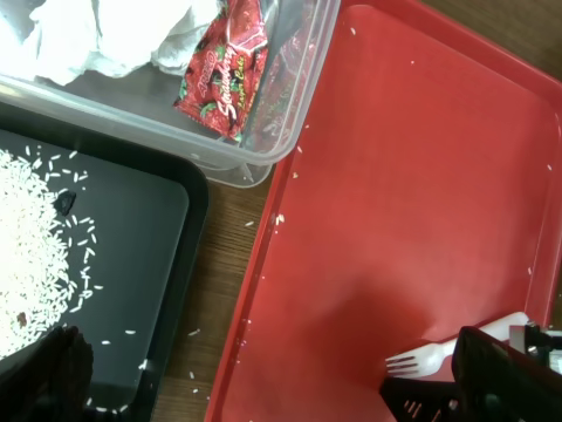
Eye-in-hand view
the spot at [93, 307] range from camera (cm) = 25.2
depth to the spot at [256, 215] (cm) = 29.3
depth order the spot at [262, 181] vs the spot at [444, 303] - farther = spot at [444, 303]
the spot at [184, 167] to the spot at [234, 220] dist (cm) = 6.0
depth to the spot at [234, 220] (cm) = 28.7
depth to the spot at [184, 167] (cm) = 24.8
viewer distance to the spot at [146, 231] (cm) = 26.5
